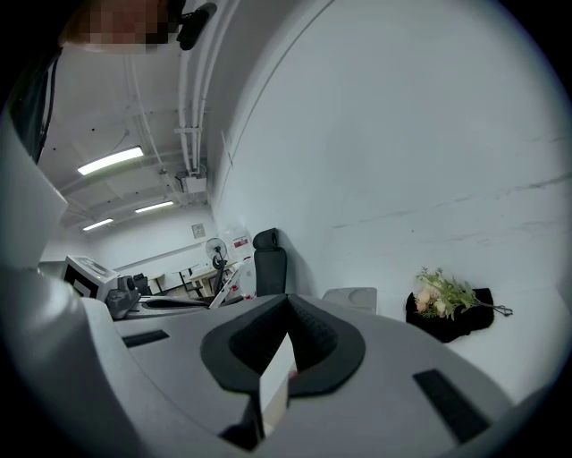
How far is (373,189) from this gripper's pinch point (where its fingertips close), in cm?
50.3

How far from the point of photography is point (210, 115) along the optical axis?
68.69 inches

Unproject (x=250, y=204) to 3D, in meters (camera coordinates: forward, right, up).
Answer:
(1.417, -0.389, 0.249)

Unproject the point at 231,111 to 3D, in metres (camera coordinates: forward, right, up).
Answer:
(1.336, -0.699, 1.483)

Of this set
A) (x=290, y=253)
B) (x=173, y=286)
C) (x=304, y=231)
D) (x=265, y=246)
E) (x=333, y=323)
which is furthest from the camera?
(x=173, y=286)

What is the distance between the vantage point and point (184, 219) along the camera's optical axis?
4263 mm

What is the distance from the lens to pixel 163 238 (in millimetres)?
3867

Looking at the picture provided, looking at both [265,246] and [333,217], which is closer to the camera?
[333,217]

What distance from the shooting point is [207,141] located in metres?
2.385

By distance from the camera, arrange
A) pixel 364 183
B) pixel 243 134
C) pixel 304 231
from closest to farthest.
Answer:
pixel 364 183 < pixel 304 231 < pixel 243 134

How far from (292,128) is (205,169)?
3.134 m

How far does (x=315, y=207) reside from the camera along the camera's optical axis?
0.696 metres

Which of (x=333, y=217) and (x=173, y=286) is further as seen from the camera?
(x=173, y=286)

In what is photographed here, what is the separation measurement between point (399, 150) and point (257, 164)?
3.383 feet

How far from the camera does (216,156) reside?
2234mm

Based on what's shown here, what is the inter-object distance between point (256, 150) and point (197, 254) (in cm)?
470.1

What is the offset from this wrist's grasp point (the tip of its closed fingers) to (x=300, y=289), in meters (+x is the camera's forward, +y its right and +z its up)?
(0.903, 0.118, -0.438)

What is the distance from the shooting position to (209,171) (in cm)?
309.4

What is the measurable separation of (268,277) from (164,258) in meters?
5.112

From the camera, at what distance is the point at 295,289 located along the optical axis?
42.51 inches

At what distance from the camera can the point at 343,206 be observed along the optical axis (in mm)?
558

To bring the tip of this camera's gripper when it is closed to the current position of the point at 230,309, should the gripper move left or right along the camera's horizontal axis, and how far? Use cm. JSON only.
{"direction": "left", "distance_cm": 2.9}

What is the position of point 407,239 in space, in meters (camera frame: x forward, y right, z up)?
(0.369, 0.415, -0.041)

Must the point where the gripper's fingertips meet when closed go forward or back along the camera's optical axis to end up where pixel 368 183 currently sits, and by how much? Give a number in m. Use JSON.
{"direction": "forward", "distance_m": 0.339}

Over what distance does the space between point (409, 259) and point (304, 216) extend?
0.559 meters

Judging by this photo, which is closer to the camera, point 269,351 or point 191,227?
point 269,351

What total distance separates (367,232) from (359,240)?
53 mm
